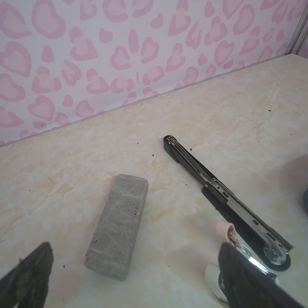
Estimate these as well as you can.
- So is the black stapler near (213, 183) left of the fingers, or right of them?
- right
- In which lateral direction, left or right, does the big grey speckled block near (118, 226) sit relative to the gripper?
- left
- What is the forward (approach-axis) distance from the jaw tips to the big grey speckled block near (118, 226)?
- 5.7 inches
- What's the along-axis gap between the gripper tips and the black stapler near (213, 183)?
- 7.8 inches
